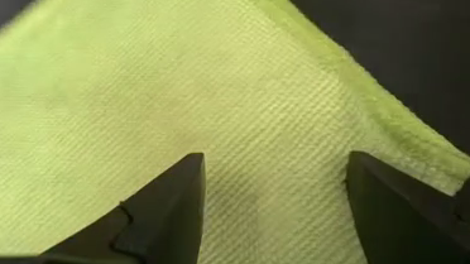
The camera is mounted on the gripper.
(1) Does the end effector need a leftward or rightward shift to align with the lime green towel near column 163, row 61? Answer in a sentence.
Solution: Relative to my fingers, the lime green towel near column 163, row 61 is on my left.
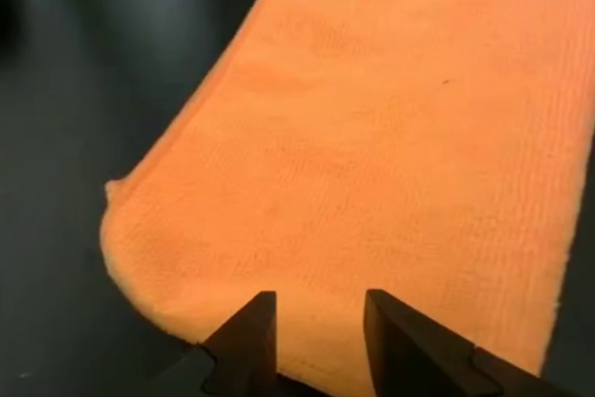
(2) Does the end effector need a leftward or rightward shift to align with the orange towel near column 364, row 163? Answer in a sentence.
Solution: Relative to my fingers, the orange towel near column 364, row 163 is on my right.
